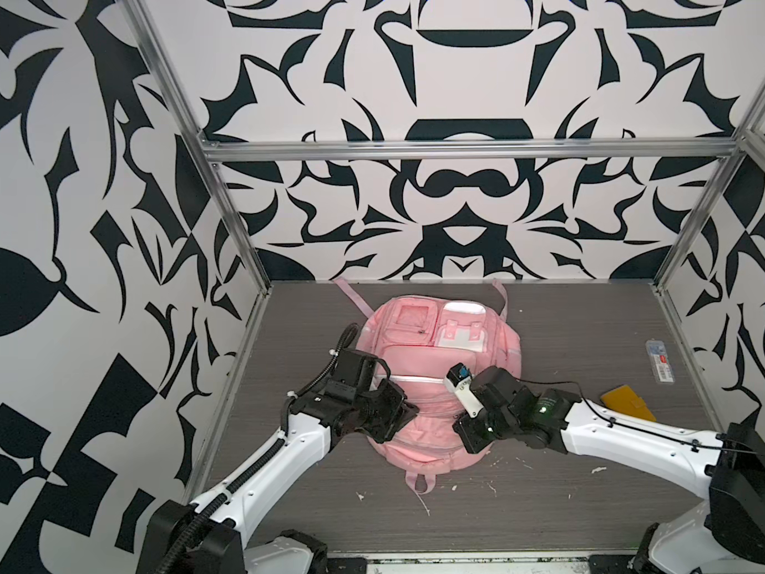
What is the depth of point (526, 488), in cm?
86.8
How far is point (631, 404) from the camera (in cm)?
96.9
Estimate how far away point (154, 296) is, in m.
0.83
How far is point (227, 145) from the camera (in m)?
0.97
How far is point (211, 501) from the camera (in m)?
0.44
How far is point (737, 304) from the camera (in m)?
0.97
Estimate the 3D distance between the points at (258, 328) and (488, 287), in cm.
66.8
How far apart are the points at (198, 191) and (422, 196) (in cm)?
53.6
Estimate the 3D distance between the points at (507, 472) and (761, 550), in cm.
49.4
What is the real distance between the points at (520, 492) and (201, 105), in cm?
105.3
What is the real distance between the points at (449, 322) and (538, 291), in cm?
39.5
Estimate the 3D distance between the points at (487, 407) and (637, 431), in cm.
21.7
